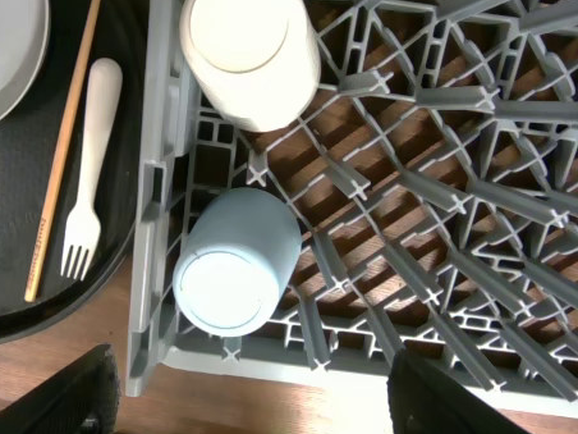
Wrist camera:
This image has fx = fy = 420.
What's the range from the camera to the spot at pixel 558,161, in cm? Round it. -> roughly 30 cm
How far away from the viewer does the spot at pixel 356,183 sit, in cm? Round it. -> roughly 23 cm
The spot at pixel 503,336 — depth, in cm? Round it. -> roughly 33 cm
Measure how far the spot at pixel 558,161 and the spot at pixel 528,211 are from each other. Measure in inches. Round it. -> roughly 3 in
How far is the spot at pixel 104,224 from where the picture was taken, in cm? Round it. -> roughly 30 cm
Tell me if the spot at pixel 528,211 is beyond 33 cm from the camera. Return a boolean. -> false
